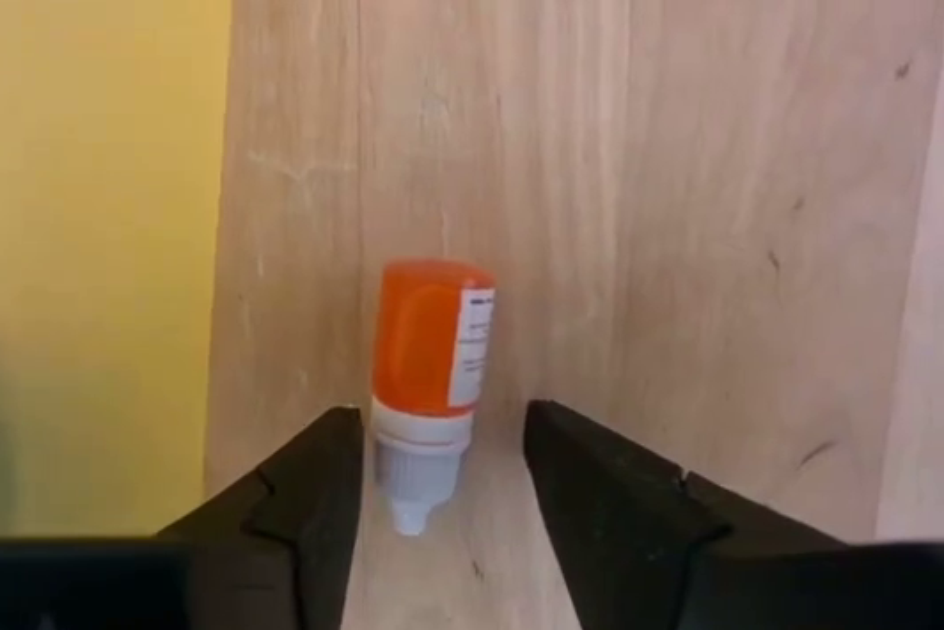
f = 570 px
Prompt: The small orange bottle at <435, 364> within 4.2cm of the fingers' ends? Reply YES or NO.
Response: YES

